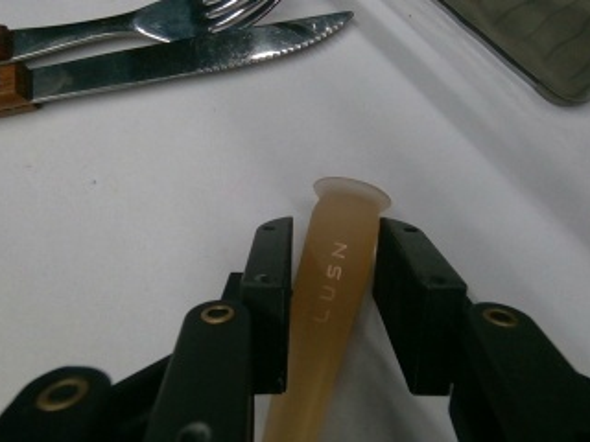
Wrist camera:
Q: Verify: the tan spoon handle at pixel <329, 267> has smaller depth from the camera than pixel <242, 201>.
A) Yes B) No
A: A
Q: Tell me the distance between the camera and pixel <524, 168>.
A) 6 centimetres B) 12 centimetres
A: B
Q: Pixel <566, 23> — depth?
A) 11 centimetres B) 23 centimetres
A: A
Q: How far into the scene is pixel <342, 155>, counting from the camera?
A) 12 centimetres B) 20 centimetres C) 7 centimetres
A: A
Q: What's the distance between the tan spoon handle at pixel <329, 267> and pixel <391, 120>?
A) 3 centimetres B) 6 centimetres C) 1 centimetre
A: B
Q: How far back from the lens is pixel <391, 120>?
A) 6 centimetres B) 13 centimetres C) 24 centimetres
A: B
Q: how far between pixel <524, 168> and pixel <201, 131>
A) 6 centimetres B) 10 centimetres
A: B
